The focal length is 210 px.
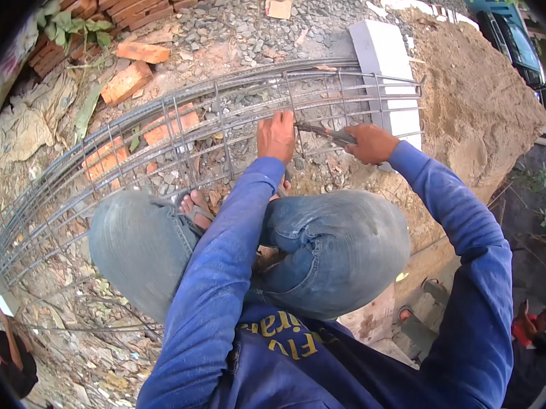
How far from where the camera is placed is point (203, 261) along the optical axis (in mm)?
256

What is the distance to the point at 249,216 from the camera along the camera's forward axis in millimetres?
336

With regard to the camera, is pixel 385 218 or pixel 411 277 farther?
pixel 411 277

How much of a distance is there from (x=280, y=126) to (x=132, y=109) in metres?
0.436

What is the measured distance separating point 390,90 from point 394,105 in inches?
2.07

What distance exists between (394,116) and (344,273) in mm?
646

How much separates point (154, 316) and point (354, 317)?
912mm

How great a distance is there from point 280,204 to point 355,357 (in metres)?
0.332

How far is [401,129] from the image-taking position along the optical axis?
24.29 inches

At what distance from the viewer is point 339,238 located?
0.683ft

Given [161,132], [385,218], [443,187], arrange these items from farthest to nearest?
[161,132], [443,187], [385,218]

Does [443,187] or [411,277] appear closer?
[443,187]

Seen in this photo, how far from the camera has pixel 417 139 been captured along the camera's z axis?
0.655 meters

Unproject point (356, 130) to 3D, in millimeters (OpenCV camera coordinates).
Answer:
(159, -146, 366)

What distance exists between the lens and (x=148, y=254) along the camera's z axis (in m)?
0.202

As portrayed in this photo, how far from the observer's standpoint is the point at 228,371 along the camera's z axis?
0.599 feet

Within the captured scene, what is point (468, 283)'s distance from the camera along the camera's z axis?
0.553 feet

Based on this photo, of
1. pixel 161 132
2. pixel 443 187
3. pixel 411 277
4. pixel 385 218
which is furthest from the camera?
pixel 411 277

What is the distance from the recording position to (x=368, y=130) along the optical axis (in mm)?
336

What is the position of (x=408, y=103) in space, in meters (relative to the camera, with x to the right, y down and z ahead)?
(0.492, -0.384, 0.591)

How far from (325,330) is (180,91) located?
646 mm

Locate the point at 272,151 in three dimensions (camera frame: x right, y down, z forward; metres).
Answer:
(-0.002, -0.113, 0.439)
